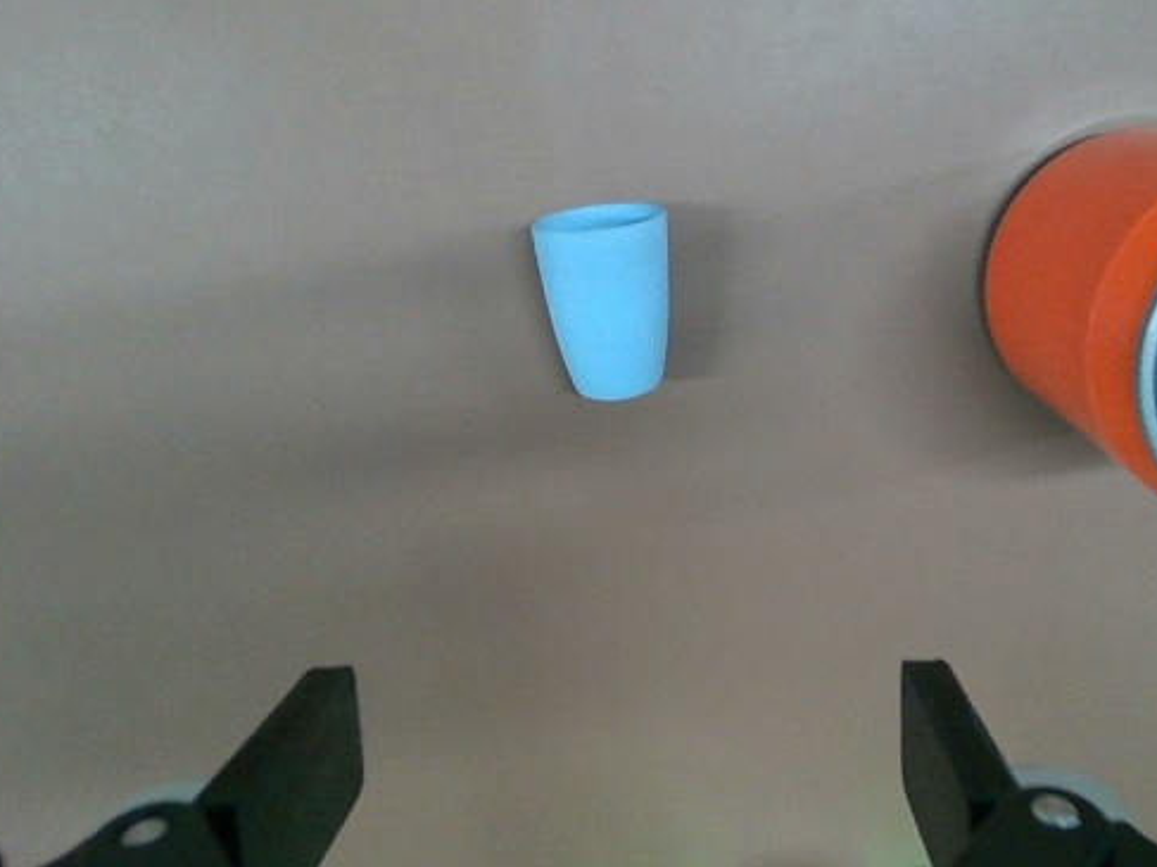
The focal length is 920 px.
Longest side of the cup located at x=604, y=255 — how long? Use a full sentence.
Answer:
The estimated length of the cup located at x=604, y=255 is 12.1 cm.
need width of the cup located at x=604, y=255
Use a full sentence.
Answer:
The true width of the cup located at x=604, y=255 is 7.1 cm.
